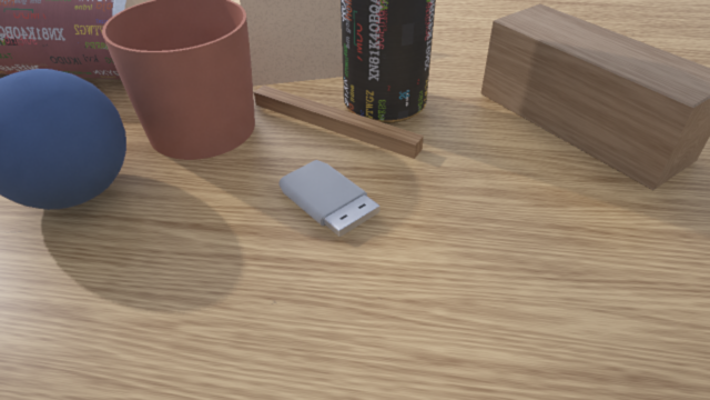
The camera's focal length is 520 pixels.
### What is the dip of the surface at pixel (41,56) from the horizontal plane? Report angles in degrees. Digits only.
81

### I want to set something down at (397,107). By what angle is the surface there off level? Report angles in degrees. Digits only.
90

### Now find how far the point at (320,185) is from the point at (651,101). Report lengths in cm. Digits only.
16.5

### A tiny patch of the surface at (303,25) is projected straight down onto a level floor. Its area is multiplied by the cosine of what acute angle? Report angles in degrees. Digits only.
40

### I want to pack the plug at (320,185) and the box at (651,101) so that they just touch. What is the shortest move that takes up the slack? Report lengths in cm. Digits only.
12.2

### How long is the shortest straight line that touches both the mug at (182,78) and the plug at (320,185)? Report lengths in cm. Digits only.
4.7

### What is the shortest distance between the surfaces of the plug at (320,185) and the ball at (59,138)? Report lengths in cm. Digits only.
7.7

